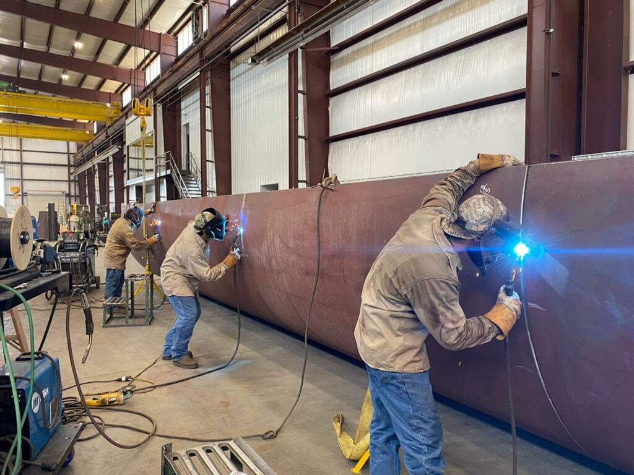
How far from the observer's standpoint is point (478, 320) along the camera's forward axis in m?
2.05

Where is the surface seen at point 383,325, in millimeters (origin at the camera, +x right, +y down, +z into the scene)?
(319, 420, 2092)

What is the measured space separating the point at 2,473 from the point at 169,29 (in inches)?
605

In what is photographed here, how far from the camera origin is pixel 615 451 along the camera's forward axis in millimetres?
2109

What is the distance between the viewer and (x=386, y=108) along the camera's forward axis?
25.4ft

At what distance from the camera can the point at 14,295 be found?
2039 mm

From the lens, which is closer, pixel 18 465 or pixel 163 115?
pixel 18 465

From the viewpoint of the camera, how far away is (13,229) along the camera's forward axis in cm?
220

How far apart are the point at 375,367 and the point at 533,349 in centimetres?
88

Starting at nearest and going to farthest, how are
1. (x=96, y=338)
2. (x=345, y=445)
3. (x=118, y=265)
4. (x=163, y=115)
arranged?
(x=345, y=445), (x=96, y=338), (x=118, y=265), (x=163, y=115)

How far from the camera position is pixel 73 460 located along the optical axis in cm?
275

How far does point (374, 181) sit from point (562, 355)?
1.74 meters

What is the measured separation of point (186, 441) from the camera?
2.97m

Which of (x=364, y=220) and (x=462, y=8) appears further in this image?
(x=462, y=8)

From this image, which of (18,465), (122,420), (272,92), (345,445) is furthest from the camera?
(272,92)

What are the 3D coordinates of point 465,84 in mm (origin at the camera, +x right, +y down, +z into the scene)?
(2177, -2240, 6379)

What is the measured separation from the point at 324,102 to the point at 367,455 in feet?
24.8

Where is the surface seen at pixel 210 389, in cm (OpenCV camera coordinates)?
(-94, 135, 386)

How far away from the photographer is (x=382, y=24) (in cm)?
755

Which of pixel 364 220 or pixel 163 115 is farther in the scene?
pixel 163 115

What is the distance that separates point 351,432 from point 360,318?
126 cm

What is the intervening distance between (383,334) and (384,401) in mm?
357

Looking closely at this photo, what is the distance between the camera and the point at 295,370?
14.1ft
